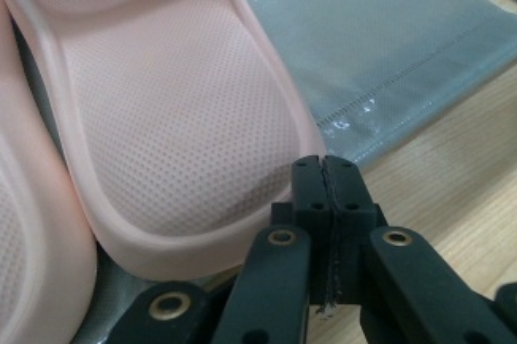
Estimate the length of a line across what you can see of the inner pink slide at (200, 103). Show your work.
True size: about 8.3 cm
Edges: (65, 153), (286, 72)
Size in the image = sqrt((286 - 65)^2 + (153 - 72)^2) = 235 px
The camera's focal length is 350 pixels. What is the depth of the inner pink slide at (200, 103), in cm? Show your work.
Distance = focal length * true size / size in the image = 350 * 8.3 / 235 = 12.4 cm
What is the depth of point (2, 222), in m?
0.101
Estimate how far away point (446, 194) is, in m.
0.148
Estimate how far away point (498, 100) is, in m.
0.174
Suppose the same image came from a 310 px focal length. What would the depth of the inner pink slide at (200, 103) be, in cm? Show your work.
Distance = focal length * true size / size in the image = 310 * 8.3 / 235 = 10.9 cm
